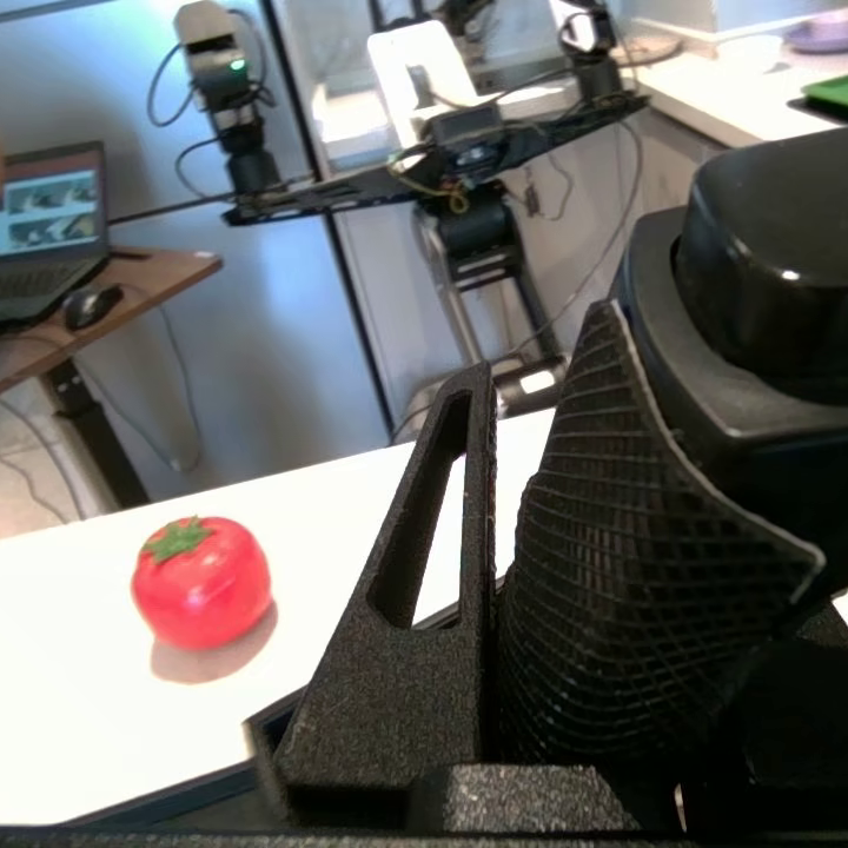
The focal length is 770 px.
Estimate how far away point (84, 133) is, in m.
1.382
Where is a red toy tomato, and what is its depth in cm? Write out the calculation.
Pixel: (203, 569)
Endpoints: (171, 522), (230, 640)
Apparent span = √((230 − 171)² + (640 − 522)²) = 132 px
Physical span ≈ 7.6 cm
Distance = focal length × physical span ÷ apparent span = 770 × 7.6 ÷ 132 = 44.3 cm
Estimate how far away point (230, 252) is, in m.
1.549
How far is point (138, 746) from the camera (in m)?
0.403
